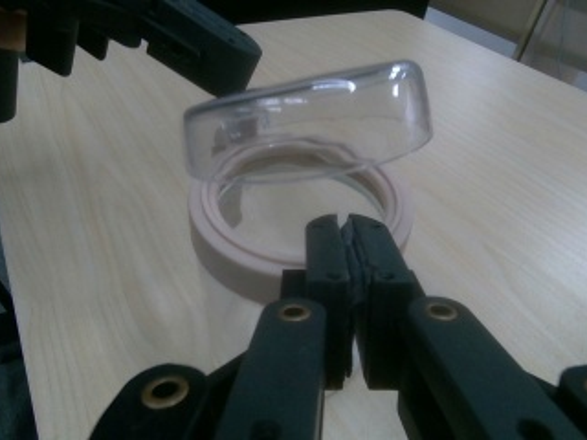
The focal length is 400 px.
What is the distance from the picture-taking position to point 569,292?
23.9 cm

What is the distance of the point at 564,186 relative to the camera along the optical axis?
1.068 feet

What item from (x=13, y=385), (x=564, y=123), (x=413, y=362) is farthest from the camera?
(x=564, y=123)

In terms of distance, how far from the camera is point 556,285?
9.55 inches

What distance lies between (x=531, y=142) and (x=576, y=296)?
0.194 metres

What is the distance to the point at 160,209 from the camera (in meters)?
0.273

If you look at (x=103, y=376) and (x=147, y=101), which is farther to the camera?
(x=147, y=101)

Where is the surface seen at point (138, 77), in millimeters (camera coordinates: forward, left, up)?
(411, 158, 146)

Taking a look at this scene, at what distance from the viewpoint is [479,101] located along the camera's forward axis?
0.434 meters

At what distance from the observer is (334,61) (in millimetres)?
482

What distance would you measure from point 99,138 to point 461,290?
29.4 cm

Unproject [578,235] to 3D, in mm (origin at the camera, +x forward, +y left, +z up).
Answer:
(279, -206, -11)

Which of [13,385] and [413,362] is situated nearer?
[413,362]

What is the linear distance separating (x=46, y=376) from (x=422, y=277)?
203 mm

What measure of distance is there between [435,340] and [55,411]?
0.583 ft

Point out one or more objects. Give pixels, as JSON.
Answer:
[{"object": "pale pink ring", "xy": [221, 242]}, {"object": "lid", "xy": [312, 114]}]

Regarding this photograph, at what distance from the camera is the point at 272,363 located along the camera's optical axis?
56 mm

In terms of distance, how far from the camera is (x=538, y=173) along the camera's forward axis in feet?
1.105
